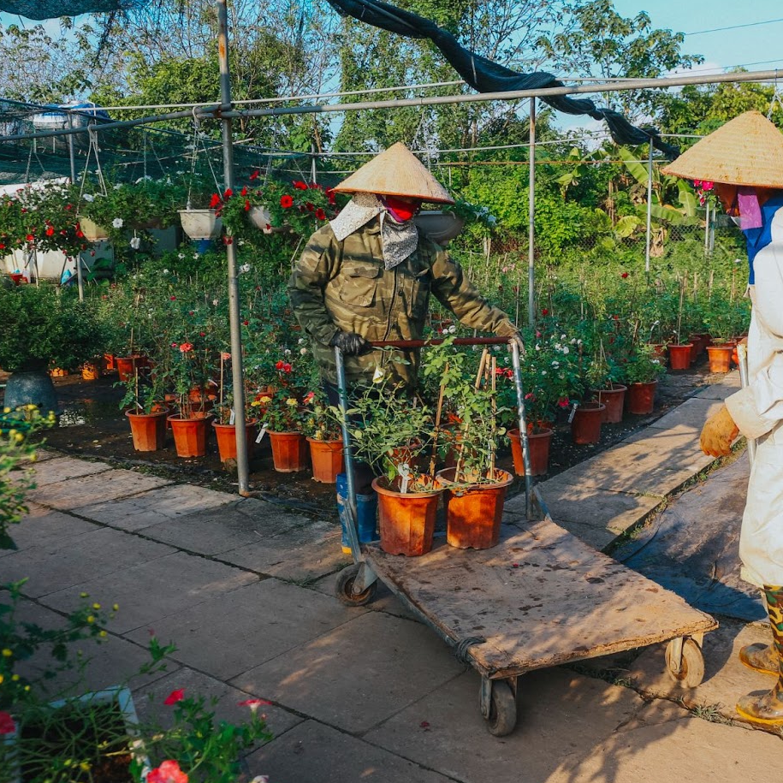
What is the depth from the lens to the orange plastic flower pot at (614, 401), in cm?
766.8
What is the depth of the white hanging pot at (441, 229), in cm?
575.8
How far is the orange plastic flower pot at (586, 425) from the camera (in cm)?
706.2
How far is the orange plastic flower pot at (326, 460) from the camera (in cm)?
600.4
